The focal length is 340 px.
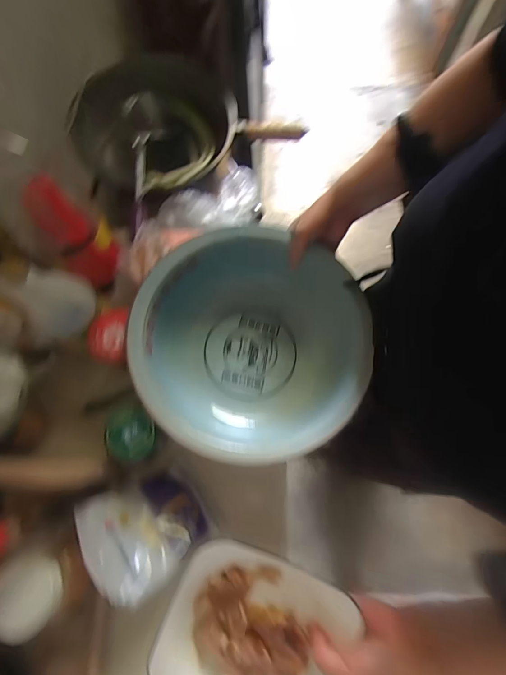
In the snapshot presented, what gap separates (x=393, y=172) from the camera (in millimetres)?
390

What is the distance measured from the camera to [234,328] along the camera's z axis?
0.516 metres

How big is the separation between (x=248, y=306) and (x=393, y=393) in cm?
23.2

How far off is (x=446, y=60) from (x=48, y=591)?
1.649m

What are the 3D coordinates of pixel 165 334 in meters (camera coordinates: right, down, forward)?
(-0.120, -0.005, 0.470)

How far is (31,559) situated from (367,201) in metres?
0.557

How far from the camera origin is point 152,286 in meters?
0.446

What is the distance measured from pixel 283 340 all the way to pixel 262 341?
3.6 centimetres

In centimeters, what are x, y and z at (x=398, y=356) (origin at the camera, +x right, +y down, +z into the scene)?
(17.7, 2.3, 41.4)

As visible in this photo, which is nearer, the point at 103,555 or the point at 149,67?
the point at 103,555

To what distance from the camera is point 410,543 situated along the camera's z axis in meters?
1.011

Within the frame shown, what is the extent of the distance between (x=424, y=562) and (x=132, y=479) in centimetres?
97.2

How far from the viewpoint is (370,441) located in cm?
42.9

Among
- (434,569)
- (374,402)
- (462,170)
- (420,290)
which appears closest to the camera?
(462,170)

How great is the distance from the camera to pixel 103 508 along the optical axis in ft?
1.345

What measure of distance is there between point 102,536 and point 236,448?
0.184 metres

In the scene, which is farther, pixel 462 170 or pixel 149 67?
pixel 149 67

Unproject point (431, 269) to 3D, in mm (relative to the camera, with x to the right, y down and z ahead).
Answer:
(186, -71, 356)

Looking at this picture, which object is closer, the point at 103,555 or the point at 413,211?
the point at 413,211

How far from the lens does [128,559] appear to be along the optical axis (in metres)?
0.394

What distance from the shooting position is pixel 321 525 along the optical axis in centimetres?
105.0

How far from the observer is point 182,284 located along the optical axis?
1.549 ft

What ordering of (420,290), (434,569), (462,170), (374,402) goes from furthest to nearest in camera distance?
1. (434,569)
2. (374,402)
3. (420,290)
4. (462,170)
